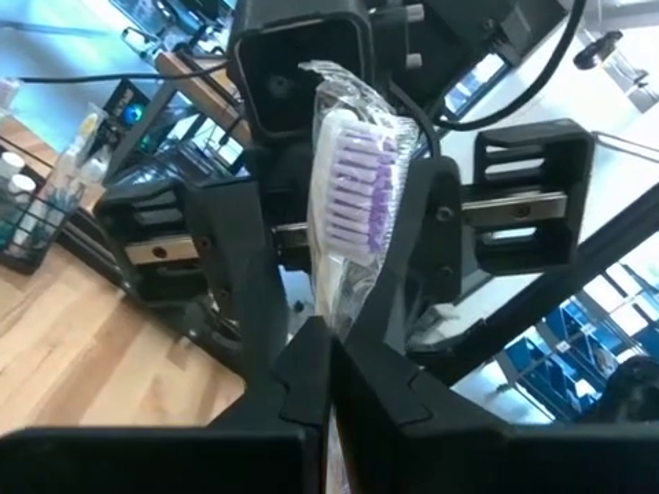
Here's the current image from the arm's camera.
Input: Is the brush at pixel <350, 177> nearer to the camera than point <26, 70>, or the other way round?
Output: The brush at pixel <350, 177>
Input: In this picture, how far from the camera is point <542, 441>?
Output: 3.6 cm
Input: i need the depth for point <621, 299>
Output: 455.1 cm
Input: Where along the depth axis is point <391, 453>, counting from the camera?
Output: 6.2 cm
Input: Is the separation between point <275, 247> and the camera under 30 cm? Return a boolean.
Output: True
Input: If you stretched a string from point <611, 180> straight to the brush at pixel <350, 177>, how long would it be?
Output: 449.2 cm
